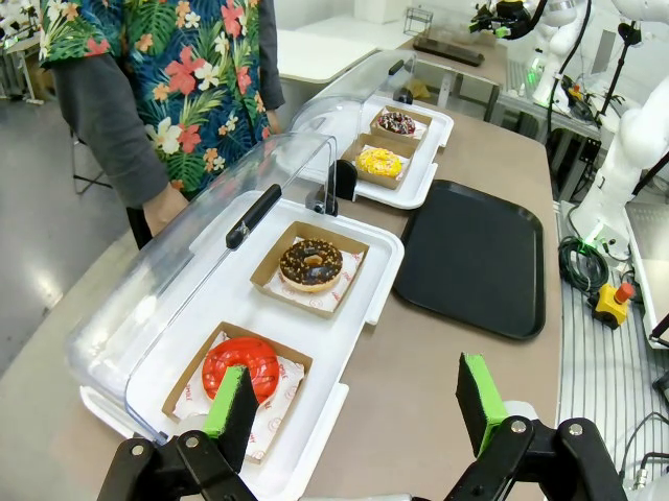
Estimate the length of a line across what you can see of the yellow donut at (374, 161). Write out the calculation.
Real size: about 8.7 cm
Edges: (358, 158), (400, 165)
Size in the image = sqrt((400 - 358)^2 + (165 - 158)^2) = 43 px
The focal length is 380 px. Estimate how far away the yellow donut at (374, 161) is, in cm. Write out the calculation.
Distance from the camera = focal length * real size / size in the image = 380 * 8.7 / 43 = 76.9 cm
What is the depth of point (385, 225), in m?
0.666
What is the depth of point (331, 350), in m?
0.486
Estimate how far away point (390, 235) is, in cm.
61.8
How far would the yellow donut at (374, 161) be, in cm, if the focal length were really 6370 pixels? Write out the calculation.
Distance from the camera = focal length * real size / size in the image = 6370 * 8.7 / 43 = 1288.8 cm
